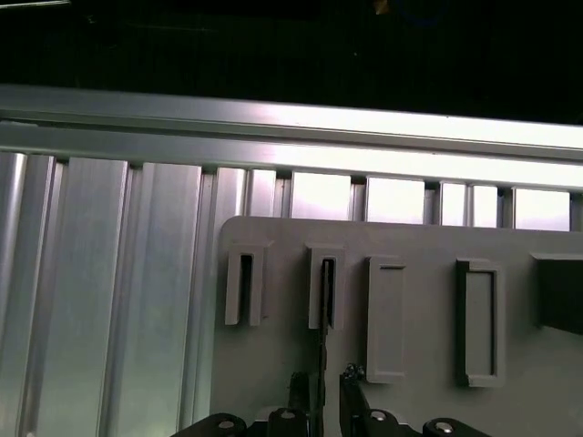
Prompt: Depth estimate for the grey holder plate @ (528, 365), please. Measure in meters.
Response: 0.180

Prompt: What's the distance to the spot at pixel (445, 151) from the camera position in meters?
Response: 0.194

Prompt: In this picture, how far from the camera is the spot at pixel (348, 153) in meters?
Response: 0.191

Prompt: Can you see whether the spot at pixel (409, 48) or the spot at pixel (252, 266) is farther from the camera?
Response: spot at pixel (409, 48)

Prompt: Can you tell if the spot at pixel (94, 279) is more than 0.4 m away from the camera? Yes or no?
Response: No.

Prompt: Between the spot at pixel (302, 307) and the grey holder plate @ (528, 365), how far is it in meters?
Response: 0.118

Prompt: What's the camera depth reading for the spot at pixel (302, 307) in meters?
Response: 0.179

